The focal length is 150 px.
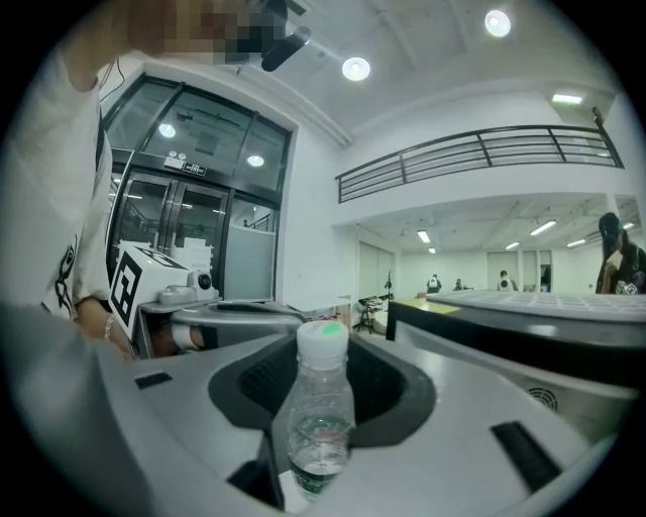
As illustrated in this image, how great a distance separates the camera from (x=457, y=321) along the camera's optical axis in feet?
0.346

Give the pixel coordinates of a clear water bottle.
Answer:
[321, 414]

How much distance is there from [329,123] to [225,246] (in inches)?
145.03

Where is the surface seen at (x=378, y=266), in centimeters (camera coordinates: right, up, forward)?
(201.7, -26.8, 571.8)

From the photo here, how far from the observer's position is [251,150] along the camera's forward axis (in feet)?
7.941

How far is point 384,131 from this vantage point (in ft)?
9.423

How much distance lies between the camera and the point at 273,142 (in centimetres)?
276.6

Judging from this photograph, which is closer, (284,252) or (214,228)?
(214,228)

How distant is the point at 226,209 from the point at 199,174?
0.702m

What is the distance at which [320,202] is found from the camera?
323.5 centimetres

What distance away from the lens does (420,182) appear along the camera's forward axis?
85.20 inches

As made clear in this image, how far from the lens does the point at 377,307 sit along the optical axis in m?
4.679

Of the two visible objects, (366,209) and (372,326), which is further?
(372,326)

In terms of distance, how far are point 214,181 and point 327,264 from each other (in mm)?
2658

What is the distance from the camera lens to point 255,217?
2.572m

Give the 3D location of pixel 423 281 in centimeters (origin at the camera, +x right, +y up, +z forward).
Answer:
(397.2, -89.9, 555.1)

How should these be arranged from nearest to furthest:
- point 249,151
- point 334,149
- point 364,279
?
1. point 249,151
2. point 334,149
3. point 364,279

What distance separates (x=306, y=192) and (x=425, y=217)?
2744 mm
